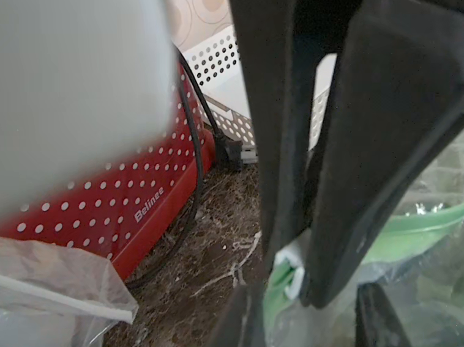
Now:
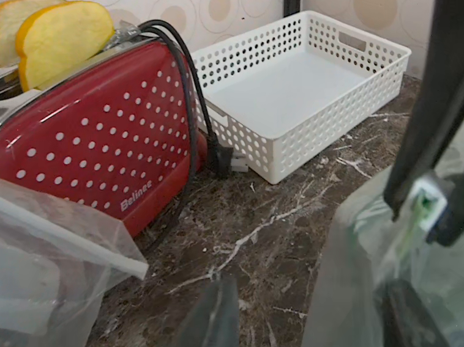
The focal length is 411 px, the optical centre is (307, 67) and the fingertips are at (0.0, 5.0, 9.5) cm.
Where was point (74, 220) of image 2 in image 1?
[59, 268]
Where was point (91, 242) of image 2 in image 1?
[71, 298]
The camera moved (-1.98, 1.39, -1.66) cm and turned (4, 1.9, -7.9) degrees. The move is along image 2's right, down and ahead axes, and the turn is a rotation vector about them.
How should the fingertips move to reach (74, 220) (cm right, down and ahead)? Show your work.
In image 1: (59, 268)
Lens distortion: small
Corrected for the turn = (59, 268) rotated by (-4, -1.9, 7.9) degrees = (2, 270)
Parallax in x = 2 - 74 = -72 px
Pixels from centre = 2 - 307 = -305 px
Depth = (focal length * move right - pixels from centre * move ahead) / parallax = (411 * (-1.98) - (-305) * (-1.66)) / (-72) = (-813.78 - 506.3) / (-72) = -1320.08 / (-72) = 18.3 cm
Right of the camera ≈ -10.4 cm
Down from the camera ≈ 6.4 cm
From the fingertips = (right, down, depth) - fingertips = (-10.4, 6.4, 18.3) - (0.0, 5.0, 9.5) = (-10.4, 1.4, 8.8) cm
Between the fingers? no
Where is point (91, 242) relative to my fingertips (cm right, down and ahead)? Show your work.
In image 1: (71, 298)
Lens distortion: small
Corrected for the turn = (71, 298) rotated by (-4, -1.9, 7.9) degrees = (9, 304)
Parallax in x = 9 - 91 = -82 px
Pixels from centre = 9 - 307 = -298 px
Depth = (focal length * move right - pixels from centre * move ahead) / parallax = (411 * (-1.98) - (-298) * (-1.66)) / (-82) = (-813.78 - 494.68) / (-82) = -1308.46 / (-82) = 16.0 cm
Right of the camera ≈ -8.4 cm
Down from the camera ≈ 6.4 cm
From the fingertips = (right, down, depth) - fingertips = (-8.4, 6.4, 16.0) - (0.0, 5.0, 9.5) = (-8.4, 1.4, 6.5) cm
Between the fingers? no
